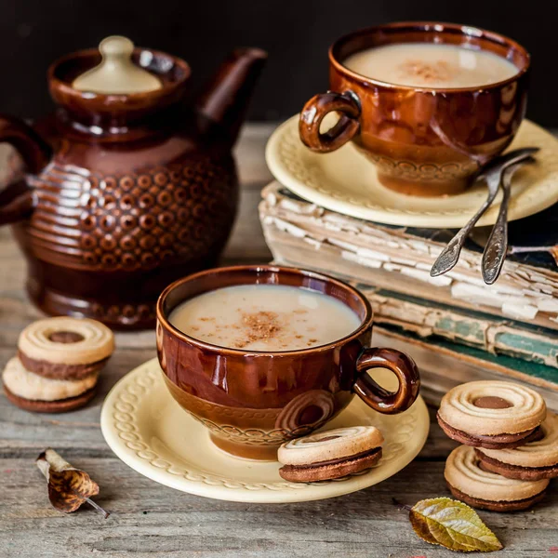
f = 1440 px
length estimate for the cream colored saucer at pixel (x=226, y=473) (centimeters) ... 14.6
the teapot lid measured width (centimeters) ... 4.6
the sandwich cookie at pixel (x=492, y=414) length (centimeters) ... 4.8
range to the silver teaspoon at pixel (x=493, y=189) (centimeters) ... 75.2
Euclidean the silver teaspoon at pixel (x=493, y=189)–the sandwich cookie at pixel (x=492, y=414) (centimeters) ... 15.3
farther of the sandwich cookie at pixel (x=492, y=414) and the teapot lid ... teapot lid
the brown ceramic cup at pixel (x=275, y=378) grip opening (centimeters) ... 8.6
